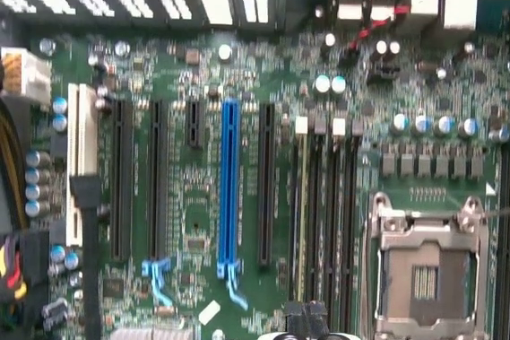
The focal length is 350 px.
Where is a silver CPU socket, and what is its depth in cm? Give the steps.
Location: (433, 253)
Edges: (378, 277), (487, 278)
Apparent span = sqrt((487 - 378)^2 + (278 - 277)^2) = 109 px
Real span ≈ 6.7 cm
Depth = focal length * real span / apparent span = 350 * 6.7 / 109 = 21.5 cm
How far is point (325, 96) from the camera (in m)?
0.207
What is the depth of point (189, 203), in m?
0.206
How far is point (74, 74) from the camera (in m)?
0.202
